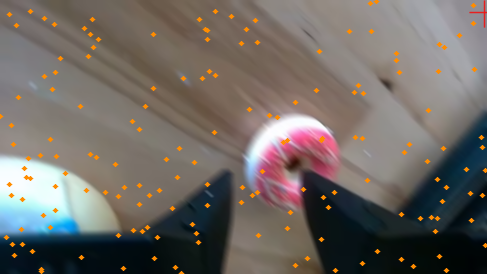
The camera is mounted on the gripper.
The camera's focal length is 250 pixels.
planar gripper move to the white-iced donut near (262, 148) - left: 0.00 m, up: 0.01 m
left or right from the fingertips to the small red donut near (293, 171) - right
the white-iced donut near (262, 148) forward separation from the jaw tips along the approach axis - 0.01 m
